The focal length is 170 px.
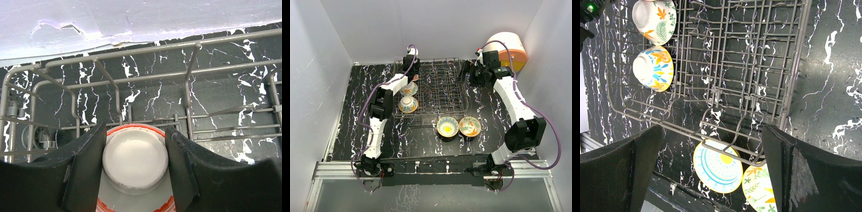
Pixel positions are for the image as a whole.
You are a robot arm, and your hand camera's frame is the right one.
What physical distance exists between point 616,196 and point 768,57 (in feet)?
1.06

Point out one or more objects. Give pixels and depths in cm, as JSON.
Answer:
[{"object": "rack", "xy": [756, 53], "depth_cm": 34.5}]

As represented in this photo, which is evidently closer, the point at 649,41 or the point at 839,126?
the point at 839,126

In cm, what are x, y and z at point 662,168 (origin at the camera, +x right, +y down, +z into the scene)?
(-18.6, 19.1, 54.3)

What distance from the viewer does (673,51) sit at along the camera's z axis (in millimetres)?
441

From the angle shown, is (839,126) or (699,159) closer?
(839,126)

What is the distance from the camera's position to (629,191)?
93 millimetres

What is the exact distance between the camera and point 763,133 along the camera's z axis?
5.79 inches

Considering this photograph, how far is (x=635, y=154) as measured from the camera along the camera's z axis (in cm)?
9.8

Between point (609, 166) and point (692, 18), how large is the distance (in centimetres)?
36.9

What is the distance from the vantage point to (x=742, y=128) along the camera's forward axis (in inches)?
15.29

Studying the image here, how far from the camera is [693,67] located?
42.1 centimetres

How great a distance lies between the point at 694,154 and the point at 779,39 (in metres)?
0.30

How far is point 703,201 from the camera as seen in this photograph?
488mm

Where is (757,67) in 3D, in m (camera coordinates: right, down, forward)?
(0.073, -0.081, 0.349)

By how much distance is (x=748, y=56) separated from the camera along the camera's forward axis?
0.35 m

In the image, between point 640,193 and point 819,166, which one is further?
point 640,193

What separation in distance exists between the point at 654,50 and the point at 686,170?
330 millimetres
